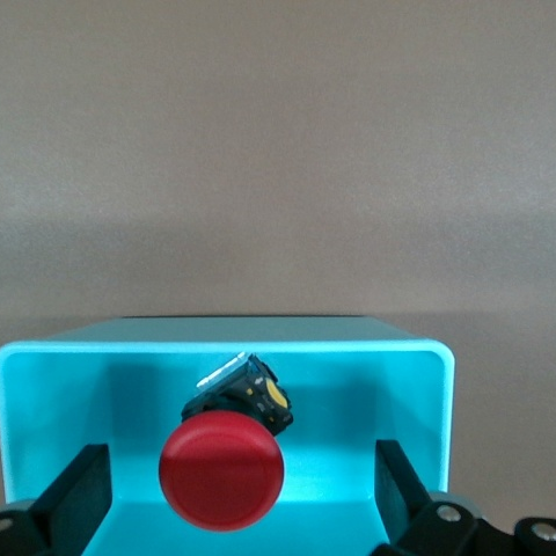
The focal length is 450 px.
**Is rightward gripper motion going to take it away from the teal bin seen at [111, 382]? Write 1 for yes and 0 for no.**
1

**which direction does the teal bin seen at [111, 382] need to be dragged to reach the yellow button seen at [273, 390], right or left?**
right

**For the red button seen at [221, 469] to reach the teal bin seen at [111, 382], which vertical direction in the image does it need to move?**
up

**Which way, left or right, should the red button seen at [221, 469] be dragged across the image to reach the teal bin seen at [111, 382]?**
left

**What's the vertical direction in the image for the gripper to retreat from the yellow button seen at [273, 390]?**
down

